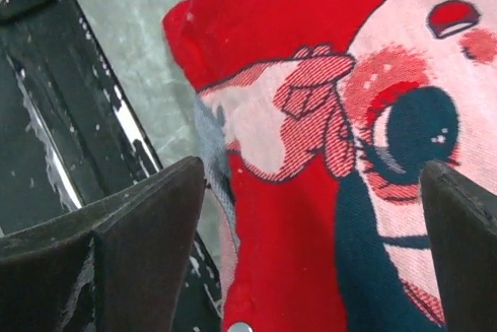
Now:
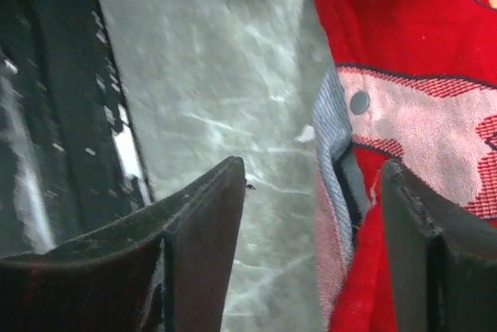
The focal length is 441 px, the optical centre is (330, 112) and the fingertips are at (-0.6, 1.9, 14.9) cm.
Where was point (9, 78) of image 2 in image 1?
[24, 83]
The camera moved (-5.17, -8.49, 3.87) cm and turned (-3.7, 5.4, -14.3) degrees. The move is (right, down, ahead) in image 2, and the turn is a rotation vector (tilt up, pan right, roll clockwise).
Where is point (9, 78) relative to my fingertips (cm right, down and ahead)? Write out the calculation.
Match in image 1: (24, 83)
Lens distortion: small
With the camera's turn undone = (24, 83) rotated by (3.7, -5.4, 14.3) degrees = (-24, -36)
Parallax in y = -36 - 78 = -114 px
Pixels from centre = -36 - 112 = -148 px
Depth = (focal length * move down - pixels from centre * move ahead) / parallax = (441 * (-8.49) - (-148) * 3.87) / (-114) = (-3744.09 - (-572.76)) / (-114) = -3171.33 / (-114) = 27.8 cm
Right of the camera ≈ -20.5 cm
Down from the camera ≈ -2.2 cm
From the fingertips = (right, down, depth) - fingertips = (-20.5, -2.2, 27.8) - (-0.6, 1.9, 14.9) = (-19.9, -4.1, 12.9) cm
Between the fingers? no
